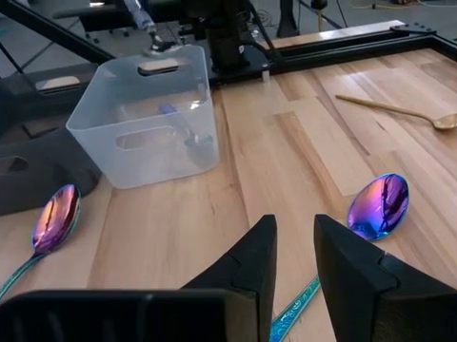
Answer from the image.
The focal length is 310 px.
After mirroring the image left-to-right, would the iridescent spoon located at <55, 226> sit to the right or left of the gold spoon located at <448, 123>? right
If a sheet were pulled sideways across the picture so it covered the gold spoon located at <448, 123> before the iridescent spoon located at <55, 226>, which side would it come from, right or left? right
